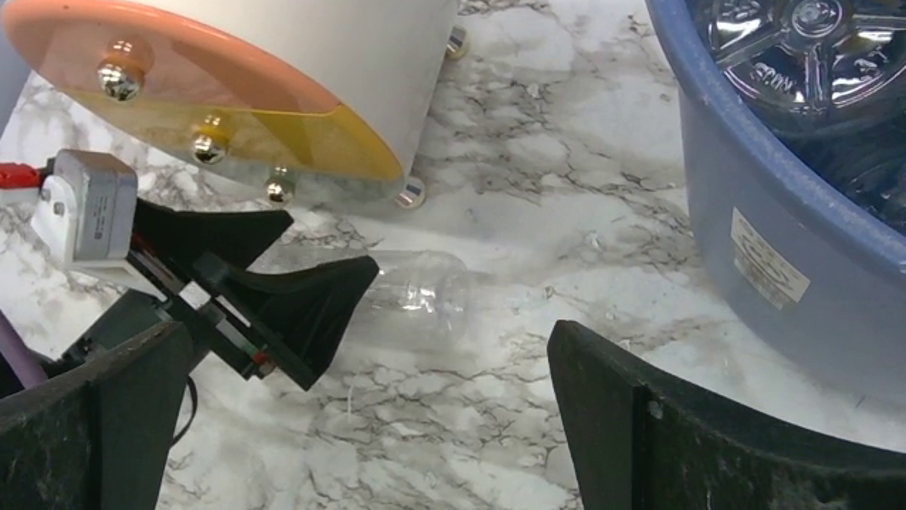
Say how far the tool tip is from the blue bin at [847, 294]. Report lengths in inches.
4.8 in.

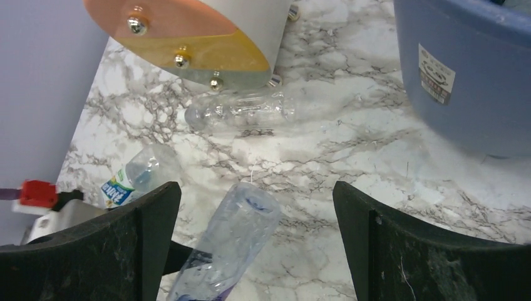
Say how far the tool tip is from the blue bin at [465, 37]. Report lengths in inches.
4.8 in.

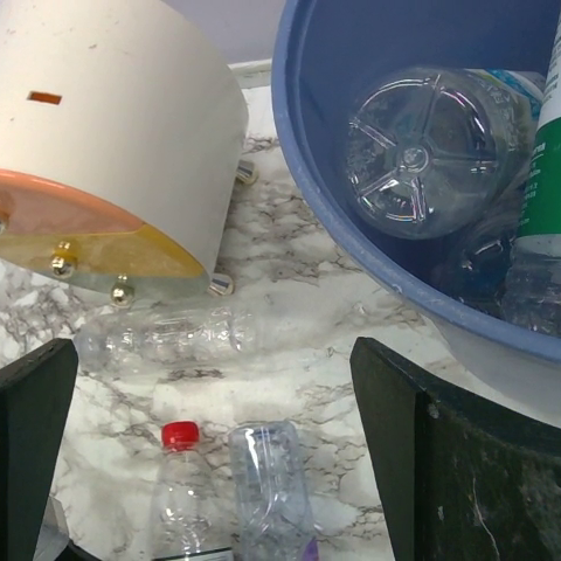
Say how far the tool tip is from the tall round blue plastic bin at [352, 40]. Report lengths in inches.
6.2 in.

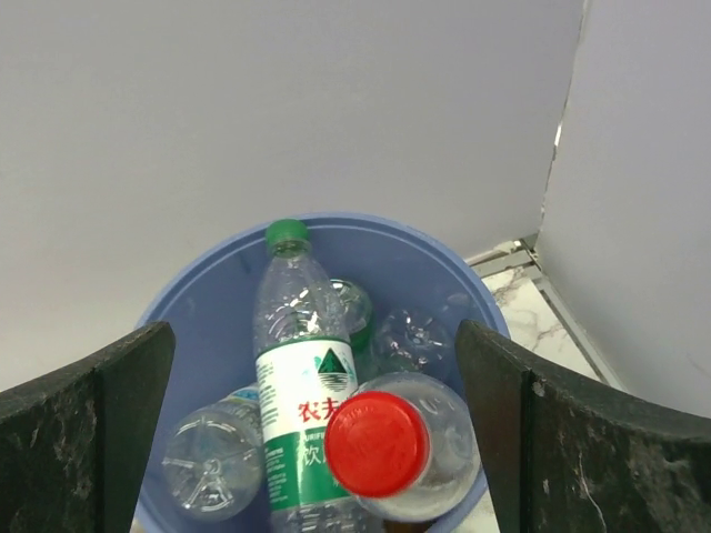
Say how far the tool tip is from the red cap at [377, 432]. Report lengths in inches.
1.4 in.

